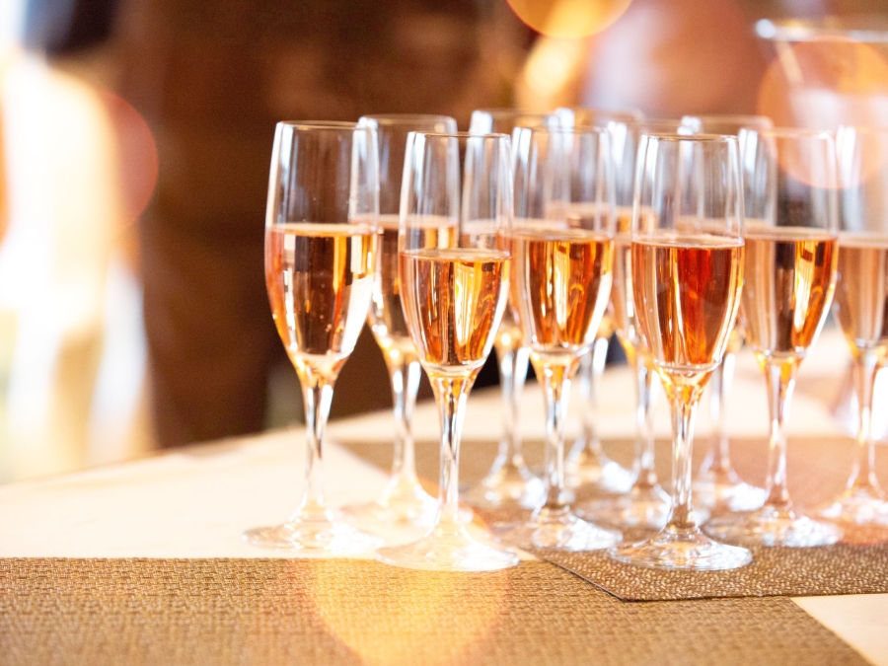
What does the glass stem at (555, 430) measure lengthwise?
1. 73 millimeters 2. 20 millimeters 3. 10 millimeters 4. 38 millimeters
1. 73 millimeters

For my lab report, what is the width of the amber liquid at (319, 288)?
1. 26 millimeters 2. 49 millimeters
2. 49 millimeters

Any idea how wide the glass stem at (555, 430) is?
9 millimeters

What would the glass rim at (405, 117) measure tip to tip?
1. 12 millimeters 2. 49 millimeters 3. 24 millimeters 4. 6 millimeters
2. 49 millimeters

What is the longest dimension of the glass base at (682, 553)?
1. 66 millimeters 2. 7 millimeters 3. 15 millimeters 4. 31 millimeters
1. 66 millimeters

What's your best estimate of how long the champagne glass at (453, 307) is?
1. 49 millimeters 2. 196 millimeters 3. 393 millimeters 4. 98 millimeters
2. 196 millimeters

